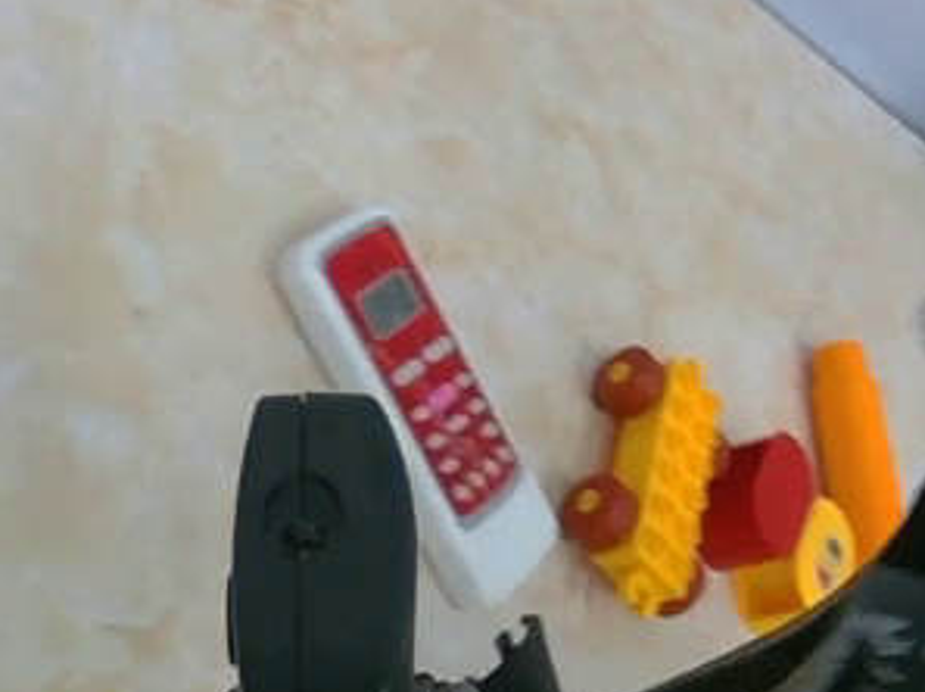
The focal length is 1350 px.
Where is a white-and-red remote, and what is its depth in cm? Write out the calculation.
Position in the image: (372, 319)
Edge pixels: (324, 228), (517, 585)
Size in pixels = sqrt((517 - 324)**2 + (585 - 228)**2) = 406 px
True size ~ 13.3 cm
Distance from the camera = focal length * true size / size in pixels = 1350 * 13.3 / 406 = 44.2 cm
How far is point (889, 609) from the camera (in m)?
0.241
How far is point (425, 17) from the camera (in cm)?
51.4
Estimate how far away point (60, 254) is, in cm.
37.0
